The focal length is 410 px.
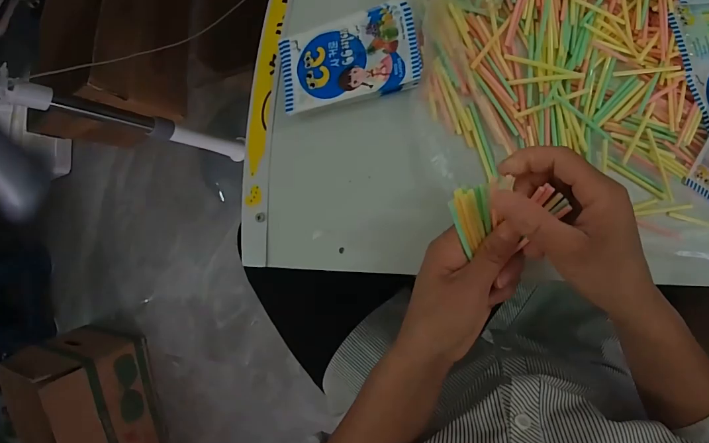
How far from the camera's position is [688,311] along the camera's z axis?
0.352m

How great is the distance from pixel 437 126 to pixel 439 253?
108 millimetres

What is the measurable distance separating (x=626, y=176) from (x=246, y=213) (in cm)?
30.7

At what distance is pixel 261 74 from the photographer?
1.087 ft

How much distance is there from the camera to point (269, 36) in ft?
1.079

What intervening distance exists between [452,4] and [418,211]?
0.545 feet

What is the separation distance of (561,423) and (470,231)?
15.3cm

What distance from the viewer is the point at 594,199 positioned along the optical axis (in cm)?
18.5

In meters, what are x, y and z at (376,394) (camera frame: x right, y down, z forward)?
(0.011, 0.115, 0.257)

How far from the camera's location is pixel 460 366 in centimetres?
37.4

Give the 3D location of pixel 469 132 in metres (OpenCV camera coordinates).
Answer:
(0.083, -0.067, 0.288)

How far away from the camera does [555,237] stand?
0.191m

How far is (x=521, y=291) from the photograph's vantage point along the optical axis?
0.442 metres

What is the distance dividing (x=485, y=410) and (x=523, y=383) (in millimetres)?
36

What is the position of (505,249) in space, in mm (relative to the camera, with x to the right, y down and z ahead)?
(89, 16, 227)

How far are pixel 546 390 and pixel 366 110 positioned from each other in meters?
0.254

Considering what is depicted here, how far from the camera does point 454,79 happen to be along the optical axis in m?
0.287

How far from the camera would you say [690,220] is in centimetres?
24.6

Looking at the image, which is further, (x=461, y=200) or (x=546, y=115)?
(x=546, y=115)
